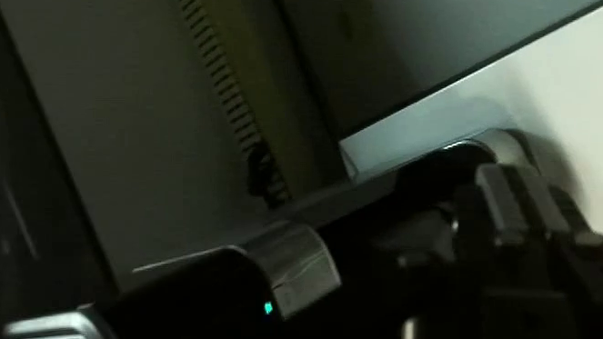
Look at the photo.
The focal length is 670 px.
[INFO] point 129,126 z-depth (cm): 88.3
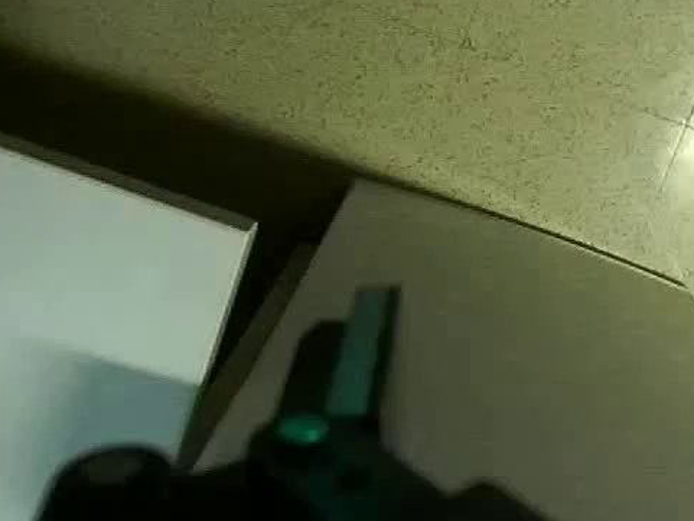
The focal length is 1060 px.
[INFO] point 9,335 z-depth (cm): 76.5
